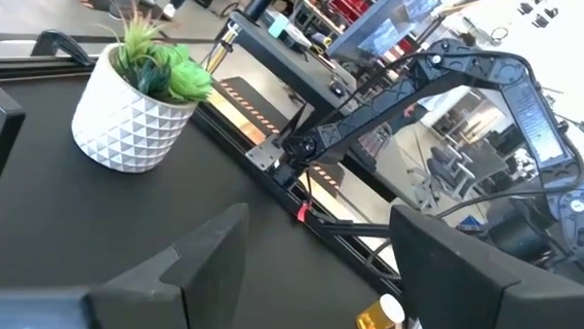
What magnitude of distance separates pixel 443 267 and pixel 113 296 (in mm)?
67

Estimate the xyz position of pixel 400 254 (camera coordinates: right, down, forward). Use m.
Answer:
(0.032, 0.026, 0.098)

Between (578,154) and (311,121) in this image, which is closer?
(578,154)

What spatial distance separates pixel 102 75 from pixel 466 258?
43.4 cm

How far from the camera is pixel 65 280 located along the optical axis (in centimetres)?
31.4

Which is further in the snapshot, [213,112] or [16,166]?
[213,112]

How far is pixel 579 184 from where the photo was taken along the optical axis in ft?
1.240

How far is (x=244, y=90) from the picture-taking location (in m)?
3.134

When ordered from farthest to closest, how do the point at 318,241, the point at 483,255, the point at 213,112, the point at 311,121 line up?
the point at 311,121, the point at 213,112, the point at 318,241, the point at 483,255

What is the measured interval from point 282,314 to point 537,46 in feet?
14.343

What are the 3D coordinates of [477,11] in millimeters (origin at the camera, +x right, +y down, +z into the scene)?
(2096, -1720, 3710)

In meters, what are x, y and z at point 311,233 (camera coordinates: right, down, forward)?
(0.037, 0.134, 0.644)

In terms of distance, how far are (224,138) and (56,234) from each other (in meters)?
0.358

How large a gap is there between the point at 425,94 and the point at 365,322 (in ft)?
1.239

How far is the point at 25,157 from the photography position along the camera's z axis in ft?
1.226

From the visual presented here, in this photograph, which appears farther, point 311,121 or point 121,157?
point 311,121

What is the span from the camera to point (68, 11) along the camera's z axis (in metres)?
2.153

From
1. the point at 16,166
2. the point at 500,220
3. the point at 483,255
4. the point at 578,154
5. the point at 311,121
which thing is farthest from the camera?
the point at 311,121

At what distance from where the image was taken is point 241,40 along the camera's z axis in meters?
0.913

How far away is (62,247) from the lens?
0.333 metres

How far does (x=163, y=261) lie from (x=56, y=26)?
2.518m

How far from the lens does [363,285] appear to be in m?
0.638

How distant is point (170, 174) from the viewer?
1.671ft
